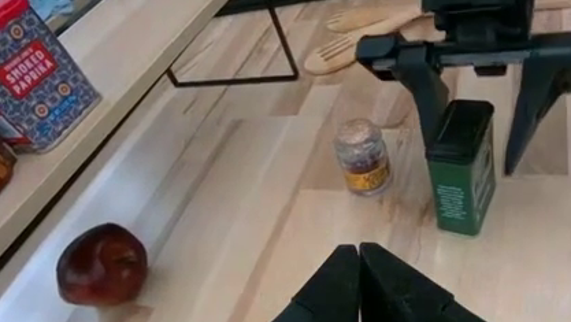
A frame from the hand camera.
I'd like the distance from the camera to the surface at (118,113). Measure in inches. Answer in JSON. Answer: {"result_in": 13.3}
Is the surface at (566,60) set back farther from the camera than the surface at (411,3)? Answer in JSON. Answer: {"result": false}
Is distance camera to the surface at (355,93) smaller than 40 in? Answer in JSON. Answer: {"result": true}
